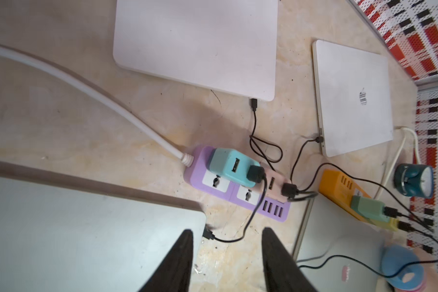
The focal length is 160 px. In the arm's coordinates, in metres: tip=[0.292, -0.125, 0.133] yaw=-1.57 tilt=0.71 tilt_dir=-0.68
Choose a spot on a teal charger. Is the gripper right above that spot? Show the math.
Teal charger: pixel (228, 164)
Going straight down, the gripper lands at: (179, 194)
Gap right in the picture ≈ 0.027 m
Gap up in the picture ≈ 0.037 m
Picture right, in the arm's axes = (cos(yaw), sin(yaw)) = (cos(-1.57), sin(-1.57)) = (0.001, -1.000)
Picture up, in the arm's axes = (-sin(yaw), cos(yaw)) = (1.000, 0.001)
Move = gap right · picture right + gap up · picture up = 0.027 · (0.001, -1.000) + 0.037 · (1.000, 0.001) = (0.037, -0.027) m
Target = tip + move = (0.292, -0.125) + (0.037, -0.027) = (0.329, -0.152) m
Length of the move = √(0.037² + (-0.027)²) = 0.046 m
Lined up (within 0.02 m)? 0.046 ≥ 0.02, so no
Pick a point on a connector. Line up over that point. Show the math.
Connector: pixel (209, 232)
Going straight down, the gripper lands at: (179, 194)
Gap right in the picture ≈ 0.036 m
Gap up in the picture ≈ -0.047 m
Picture right, in the arm's axes = (cos(yaw), sin(yaw)) = (cos(-1.57), sin(-1.57)) = (0.001, -1.000)
Picture up, in the arm's axes = (-sin(yaw), cos(yaw)) = (1.000, 0.001)
Move = gap right · picture right + gap up · picture up = 0.036 · (0.001, -1.000) + (-0.047) · (1.000, 0.001) = (-0.047, -0.036) m
Target = tip + move = (0.292, -0.125) + (-0.047, -0.036) = (0.245, -0.161) m
Length of the move = √((-0.047)² + (-0.036)²) = 0.059 m
Lined up already (within 0.02 m)? 0.059 ≥ 0.02, so no
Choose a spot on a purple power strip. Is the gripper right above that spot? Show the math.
Purple power strip: pixel (199, 157)
Going straight down, the gripper lands at: (179, 194)
Gap right in the picture ≈ 0.015 m
Gap up in the picture ≈ 0.042 m
Picture right, in the arm's axes = (cos(yaw), sin(yaw)) = (cos(-1.57), sin(-1.57)) = (0.001, -1.000)
Picture up, in the arm's axes = (-sin(yaw), cos(yaw)) = (1.000, 0.001)
Move = gap right · picture right + gap up · picture up = 0.015 · (0.001, -1.000) + 0.042 · (1.000, 0.001) = (0.042, -0.015) m
Target = tip + move = (0.292, -0.125) + (0.042, -0.015) = (0.334, -0.140) m
Length of the move = √(0.042² + (-0.015)²) = 0.045 m
Lined up (within 0.02 m)? 0.045 ≥ 0.02, so no
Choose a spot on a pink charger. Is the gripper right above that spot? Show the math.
Pink charger: pixel (275, 182)
Going straight down, the gripper lands at: (179, 194)
Gap right in the picture ≈ 0.084 m
Gap up in the picture ≈ 0.018 m
Picture right, in the arm's axes = (cos(yaw), sin(yaw)) = (cos(-1.57), sin(-1.57)) = (0.001, -1.000)
Picture up, in the arm's axes = (-sin(yaw), cos(yaw)) = (1.000, 0.001)
Move = gap right · picture right + gap up · picture up = 0.084 · (0.001, -1.000) + 0.018 · (1.000, 0.001) = (0.018, -0.084) m
Target = tip + move = (0.292, -0.125) + (0.018, -0.084) = (0.310, -0.209) m
Length of the move = √(0.018² + (-0.084)²) = 0.086 m
Lined up (within 0.02 m)? 0.086 ≥ 0.02, so no
